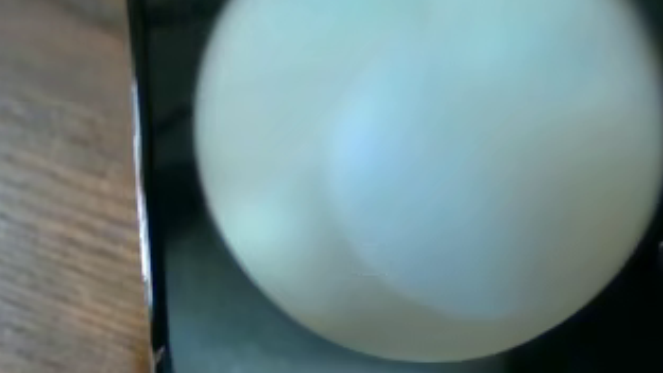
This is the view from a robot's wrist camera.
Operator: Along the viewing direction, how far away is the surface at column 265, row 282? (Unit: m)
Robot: 0.096 m
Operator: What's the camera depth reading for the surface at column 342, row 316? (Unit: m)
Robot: 0.094 m
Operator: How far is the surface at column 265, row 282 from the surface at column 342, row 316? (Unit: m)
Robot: 0.011 m
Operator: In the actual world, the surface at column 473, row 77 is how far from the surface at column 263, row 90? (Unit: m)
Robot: 0.026 m
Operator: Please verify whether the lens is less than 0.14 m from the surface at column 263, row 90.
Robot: yes
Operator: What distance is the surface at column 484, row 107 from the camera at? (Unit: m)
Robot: 0.083 m
